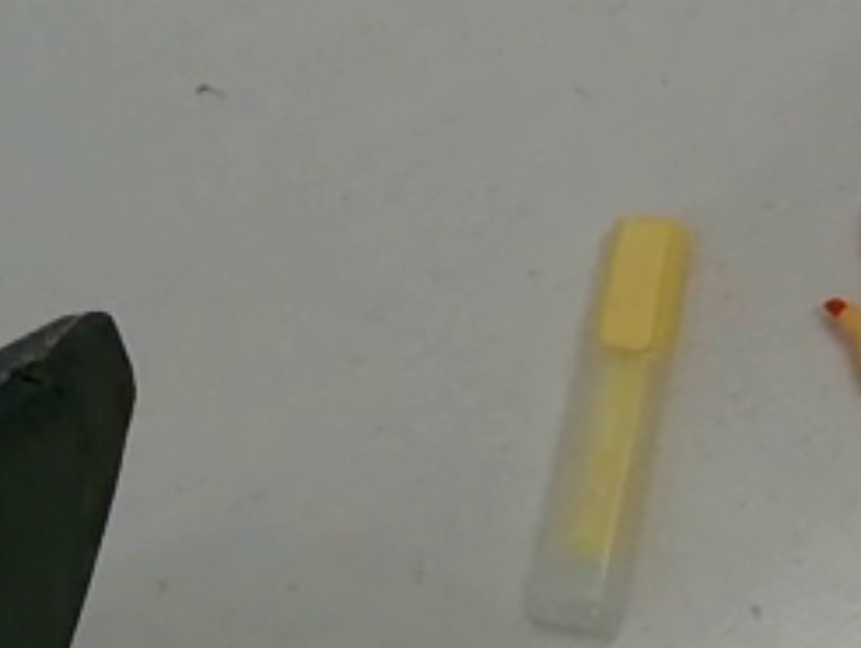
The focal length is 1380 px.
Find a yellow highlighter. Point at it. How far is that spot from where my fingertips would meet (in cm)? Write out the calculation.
Where the fingertips would meet: at (494, 353), depth ≈ 14.9 cm
Yellow highlighter: at (582, 569), depth ≈ 35.9 cm
Ahead = object depth − fingertip depth = 35.9 − 14.9 = 21.0 cm
Right of the fingertips ≈ 1.5 cm
Down from the fingertips ≈ 8.0 cm
Total distance = √(ahead² + right² + down²) = √(21.0² + 1.5² + 8.0²) = 22.5 cm
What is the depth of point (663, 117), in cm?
43.1
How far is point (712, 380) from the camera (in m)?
0.38
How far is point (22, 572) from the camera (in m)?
0.12
